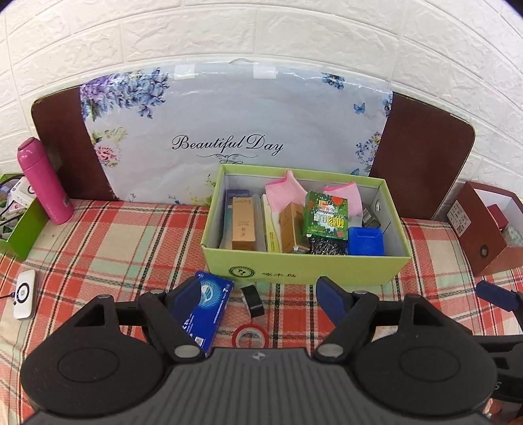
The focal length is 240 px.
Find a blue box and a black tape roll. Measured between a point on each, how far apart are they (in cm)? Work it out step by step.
Blue box: pixel (365, 241), depth ≈ 30.8 cm
Black tape roll: pixel (251, 296), depth ≈ 30.5 cm
Difference in the image plane ≈ 17.0 cm
Depth difference = 30.8 − 30.5 = 0.3 cm
Distance = √(difference in the image plane² + depth difference²) = √(17.0² + 0.3²) = 17.0 cm
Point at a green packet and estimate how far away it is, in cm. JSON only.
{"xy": [326, 219], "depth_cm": 31.8}
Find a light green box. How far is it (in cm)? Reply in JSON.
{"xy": [242, 266], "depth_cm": 30.8}
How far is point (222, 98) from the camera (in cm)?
30.0
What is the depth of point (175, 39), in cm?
25.0
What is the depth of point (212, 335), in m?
0.28
